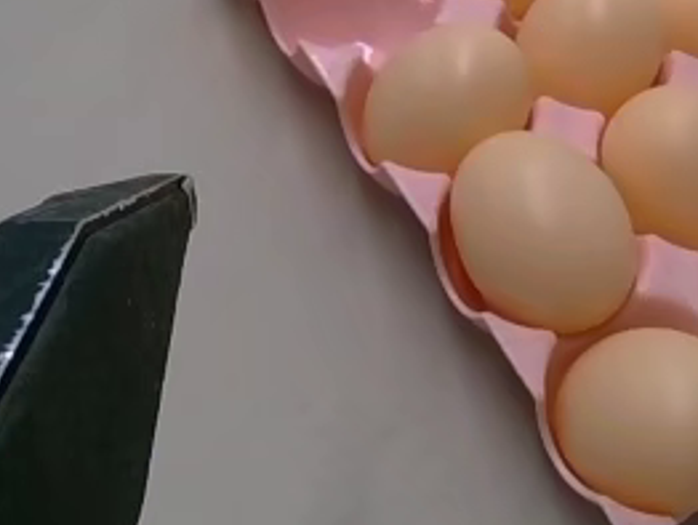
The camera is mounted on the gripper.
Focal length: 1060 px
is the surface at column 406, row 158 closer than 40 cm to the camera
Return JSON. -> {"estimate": true}
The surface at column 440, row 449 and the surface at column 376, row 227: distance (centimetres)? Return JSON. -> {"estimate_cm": 6.5}
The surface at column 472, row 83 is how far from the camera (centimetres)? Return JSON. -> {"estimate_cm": 25.1}
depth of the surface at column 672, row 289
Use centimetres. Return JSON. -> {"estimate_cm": 23.3}
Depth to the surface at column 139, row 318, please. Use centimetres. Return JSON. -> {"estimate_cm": 8.8}
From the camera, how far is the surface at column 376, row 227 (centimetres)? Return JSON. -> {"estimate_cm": 28.1}
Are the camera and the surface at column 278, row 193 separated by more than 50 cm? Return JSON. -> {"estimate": false}
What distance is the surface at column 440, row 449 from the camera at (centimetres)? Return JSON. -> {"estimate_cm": 24.4}
